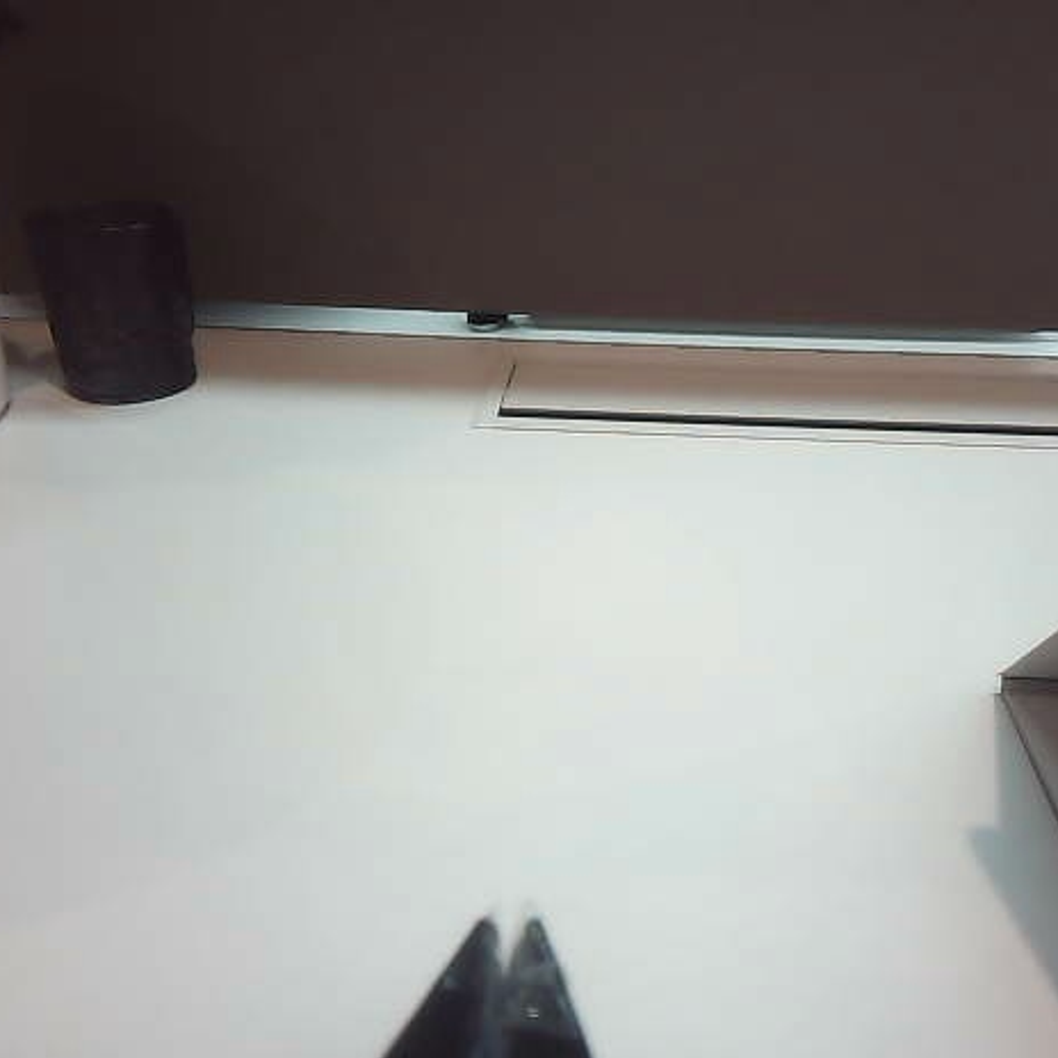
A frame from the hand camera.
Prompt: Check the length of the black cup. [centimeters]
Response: ~10.7 centimetres

